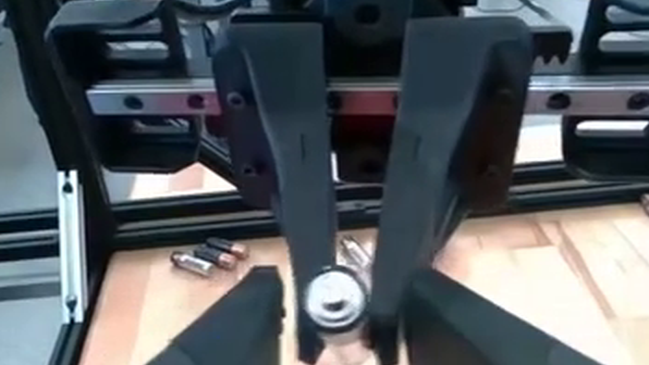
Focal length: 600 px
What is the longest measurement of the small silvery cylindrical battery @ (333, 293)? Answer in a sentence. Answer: The object referred to as the small silvery cylindrical battery @ (333, 293) is roughly 1.7 centimetres long.
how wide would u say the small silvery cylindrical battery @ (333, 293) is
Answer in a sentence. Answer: Width-wise, the small silvery cylindrical battery @ (333, 293) comes in at 1.1 centimetres.
